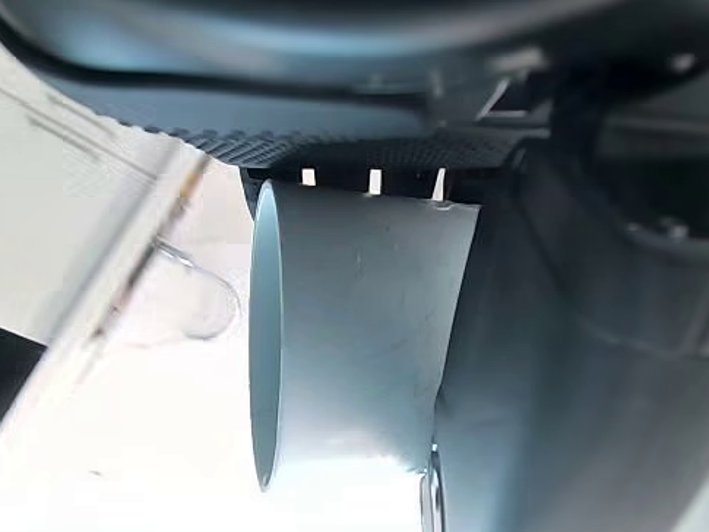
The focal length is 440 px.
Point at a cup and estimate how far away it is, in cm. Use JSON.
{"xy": [360, 326], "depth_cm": 8.7}
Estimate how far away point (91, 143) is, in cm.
88.4
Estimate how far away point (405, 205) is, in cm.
10.4
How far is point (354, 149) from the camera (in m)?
0.094
